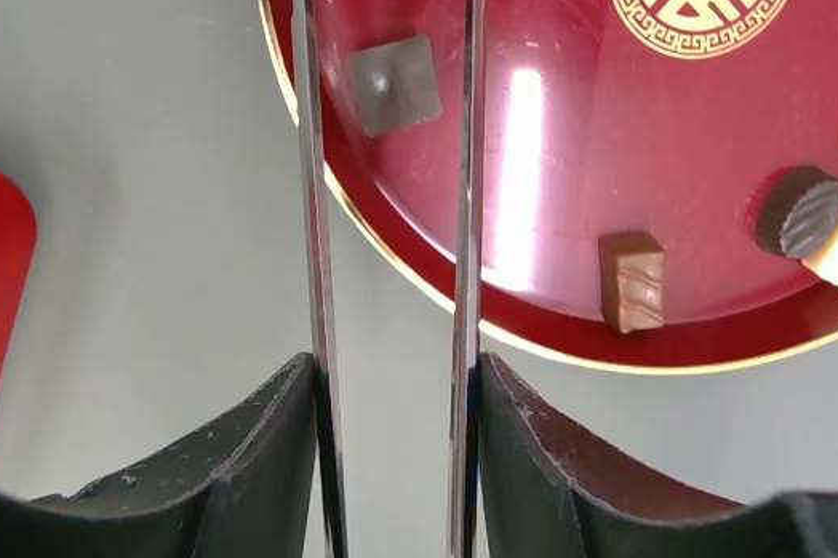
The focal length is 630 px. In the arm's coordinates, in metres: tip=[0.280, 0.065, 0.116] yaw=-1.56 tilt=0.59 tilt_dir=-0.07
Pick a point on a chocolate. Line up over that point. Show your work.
Chocolate: at (630, 256)
Where the gripper would land: (386, 258)
Gap right in the picture ≈ 0.092 m
Gap up in the picture ≈ 0.005 m
Picture right, in the arm's axes = (cos(yaw), sin(yaw)) = (cos(-1.56), sin(-1.56)) = (0.011, -1.000)
Picture up, in the arm's axes = (-sin(yaw), cos(yaw)) = (1.000, 0.011)
Move = gap right × picture right + gap up × picture up = 0.092 × (0.011, -1.000) + 0.005 × (1.000, 0.011) = (0.006, -0.092) m
Target = tip + move = (0.280, 0.065) + (0.006, -0.092) = (0.286, -0.027) m
Length of the move = √(0.006² + (-0.092)²) = 0.092 m
Lined up before the move (within 0.02 m)? 0.092 ≥ 0.02, so no
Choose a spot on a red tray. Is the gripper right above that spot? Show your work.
Red tray: at (666, 72)
Where the gripper would land: (386, 258)
Gap right in the picture ≈ 0.102 m
Gap up in the picture ≈ 0.071 m
Picture right, in the arm's axes = (cos(yaw), sin(yaw)) = (cos(-1.56), sin(-1.56)) = (0.011, -1.000)
Picture up, in the arm's axes = (-sin(yaw), cos(yaw)) = (1.000, 0.011)
Move = gap right × picture right + gap up × picture up = 0.102 × (0.011, -1.000) + 0.071 × (1.000, 0.011) = (0.072, -0.101) m
Target = tip + move = (0.280, 0.065) + (0.072, -0.101) = (0.352, -0.036) m
Length of the move = √(0.072² + (-0.101)²) = 0.124 m
Lined up (within 0.02 m)? 0.124 ≥ 0.02, so no
